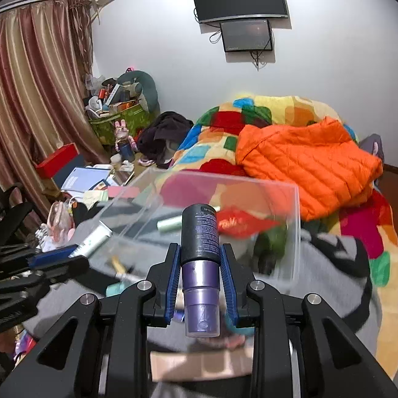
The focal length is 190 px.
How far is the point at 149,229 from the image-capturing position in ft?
1.036

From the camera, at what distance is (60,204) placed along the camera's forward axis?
690 millimetres

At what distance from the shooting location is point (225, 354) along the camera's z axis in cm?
14.5

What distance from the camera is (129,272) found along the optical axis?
246 millimetres

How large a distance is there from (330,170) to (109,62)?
7.581ft

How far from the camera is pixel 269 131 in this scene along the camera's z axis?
56.6 centimetres

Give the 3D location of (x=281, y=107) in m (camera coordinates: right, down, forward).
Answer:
(0.371, -0.412, 0.721)

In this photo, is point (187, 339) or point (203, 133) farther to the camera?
point (203, 133)

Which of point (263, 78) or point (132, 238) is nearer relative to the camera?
point (132, 238)

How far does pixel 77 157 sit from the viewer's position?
1007 mm

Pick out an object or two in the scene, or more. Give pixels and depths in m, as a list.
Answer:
- red packet (238, 225): 0.243 m
- orange jacket (308, 162): 0.439 m
- purple spray bottle (199, 245): 0.112 m
- bed (355, 233): 0.361 m

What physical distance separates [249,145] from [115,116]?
145.9 cm

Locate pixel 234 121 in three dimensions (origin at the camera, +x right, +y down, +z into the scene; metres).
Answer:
(0.157, -0.340, 0.767)

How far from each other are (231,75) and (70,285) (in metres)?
1.748

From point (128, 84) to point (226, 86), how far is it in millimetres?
970

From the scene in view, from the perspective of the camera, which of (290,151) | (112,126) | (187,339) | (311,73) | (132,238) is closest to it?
(187,339)

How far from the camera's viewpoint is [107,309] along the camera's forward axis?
6.5cm

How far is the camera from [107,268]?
0.831 ft
